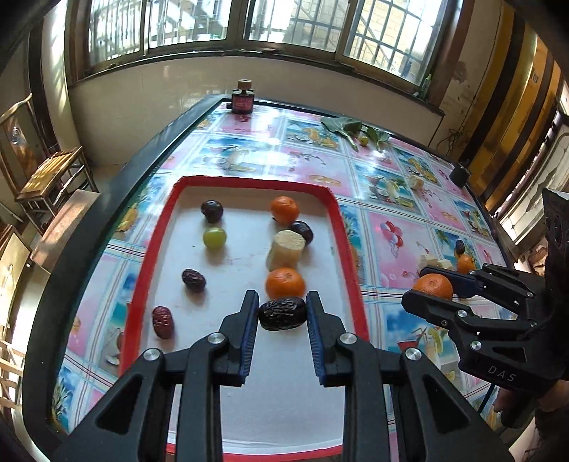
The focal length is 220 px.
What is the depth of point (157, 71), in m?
0.851
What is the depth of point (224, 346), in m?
0.074
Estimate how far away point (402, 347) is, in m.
0.192
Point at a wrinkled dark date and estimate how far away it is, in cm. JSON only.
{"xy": [283, 313], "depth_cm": 11.0}
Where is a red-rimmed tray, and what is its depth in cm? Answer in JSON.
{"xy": [335, 221], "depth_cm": 26.0}
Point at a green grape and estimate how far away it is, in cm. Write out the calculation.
Location: (214, 237)
Edge pixels: (202, 237), (226, 240)
Size in pixels = sqrt((226 - 202)**2 + (240 - 237)**2) = 24 px
True size ~ 2.4 cm
Depth = focal length * true size / size in pixels = 220 * 2.4 / 24 = 22.0 cm
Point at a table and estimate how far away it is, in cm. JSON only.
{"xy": [398, 227], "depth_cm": 30.2}
